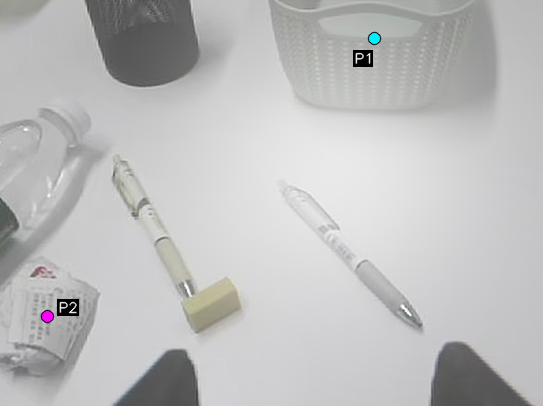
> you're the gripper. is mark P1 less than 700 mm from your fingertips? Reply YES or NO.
YES.
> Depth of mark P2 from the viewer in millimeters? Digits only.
369
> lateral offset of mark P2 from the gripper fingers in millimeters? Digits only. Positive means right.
-144
